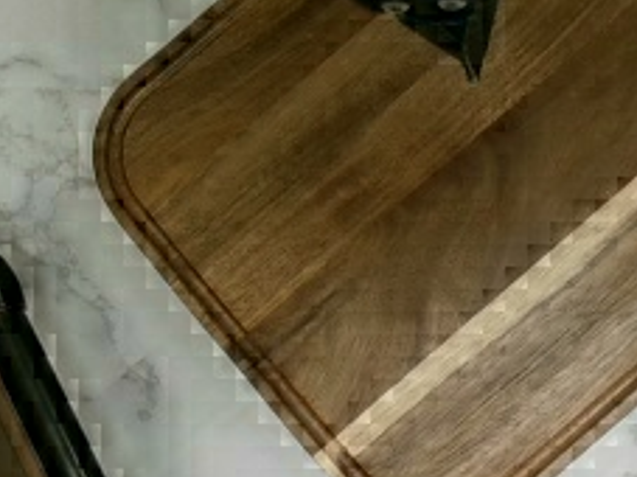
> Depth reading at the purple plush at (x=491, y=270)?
The camera can't see the purple plush from here.
> How distant is the spot at (x=136, y=155) from the cutting board at (x=506, y=245)?
It comes to 20.7 cm.
